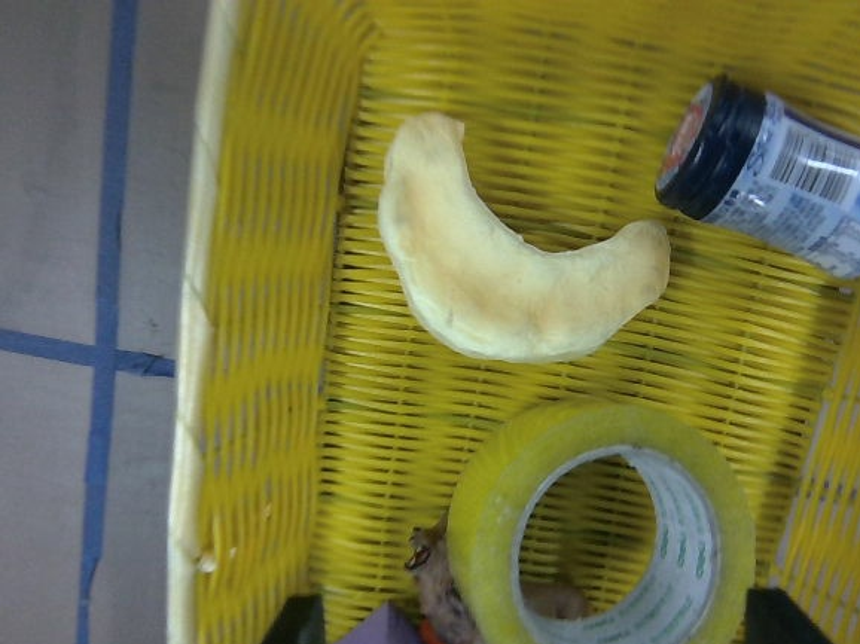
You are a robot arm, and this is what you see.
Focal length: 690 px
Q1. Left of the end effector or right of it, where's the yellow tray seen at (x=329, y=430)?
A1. left

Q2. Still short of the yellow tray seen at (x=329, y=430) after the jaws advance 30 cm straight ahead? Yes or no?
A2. no

